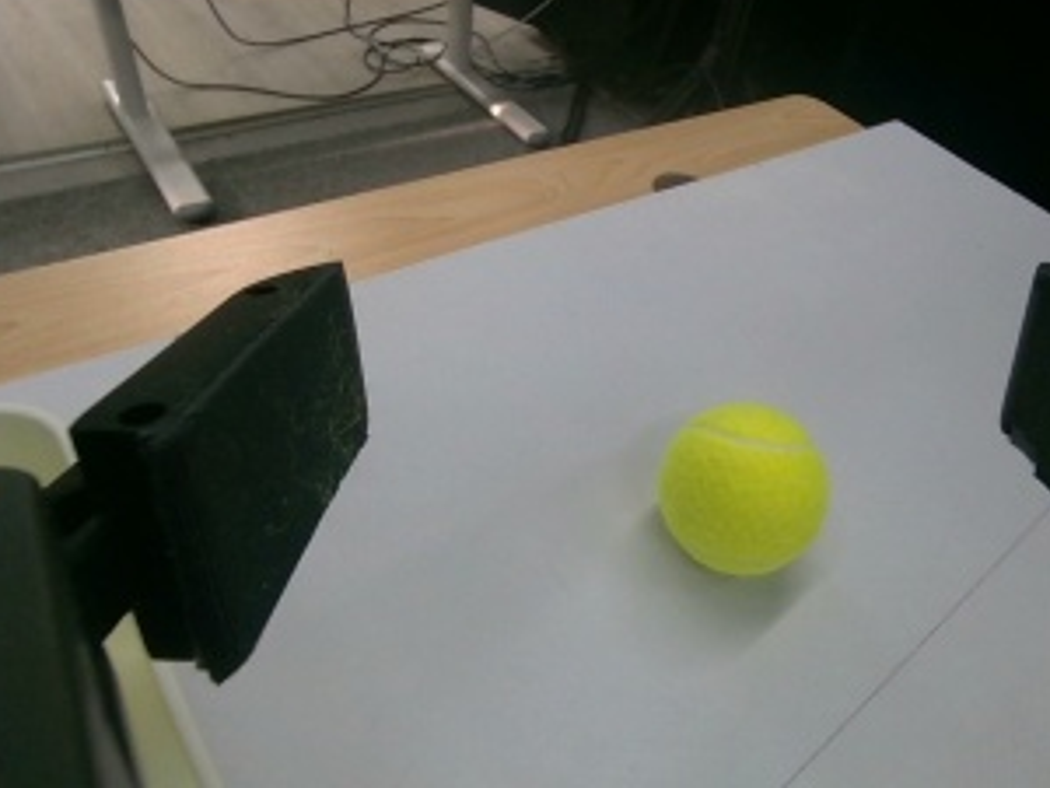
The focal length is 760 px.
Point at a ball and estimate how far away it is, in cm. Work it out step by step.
Pixel: (743, 485)
Endpoints: (659, 490), (831, 490)
Size in pixels = 831 - 659 = 172 px
Actual size ≈ 6.5 cm
Depth = focal length × actual size / size in pixels = 760 × 6.5 / 172 = 28.7 cm
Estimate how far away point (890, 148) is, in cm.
63.6
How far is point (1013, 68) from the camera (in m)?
1.28
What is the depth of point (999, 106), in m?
1.32
